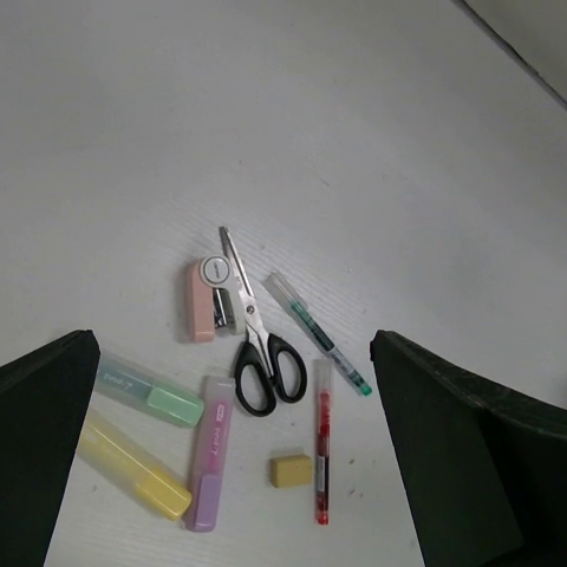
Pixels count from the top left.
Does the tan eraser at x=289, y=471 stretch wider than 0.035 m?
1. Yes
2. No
2
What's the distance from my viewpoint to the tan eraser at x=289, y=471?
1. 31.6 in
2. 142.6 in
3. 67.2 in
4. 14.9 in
4
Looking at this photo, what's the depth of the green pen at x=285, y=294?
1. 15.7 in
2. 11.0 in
1
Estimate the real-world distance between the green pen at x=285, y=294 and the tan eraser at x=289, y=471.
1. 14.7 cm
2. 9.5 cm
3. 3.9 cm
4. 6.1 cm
1
